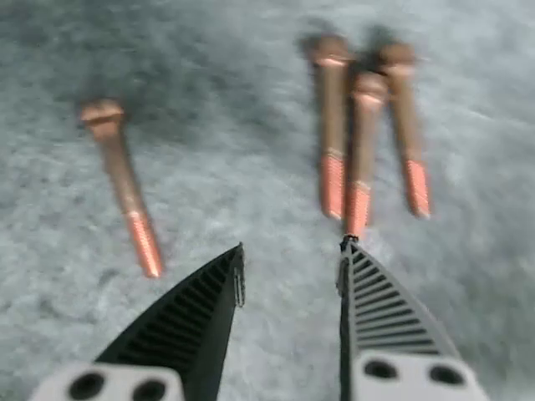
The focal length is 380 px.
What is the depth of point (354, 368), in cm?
7.3
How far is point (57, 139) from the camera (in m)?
0.156
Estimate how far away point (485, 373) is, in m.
0.193
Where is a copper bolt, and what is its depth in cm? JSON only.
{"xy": [103, 116], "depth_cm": 14.5}
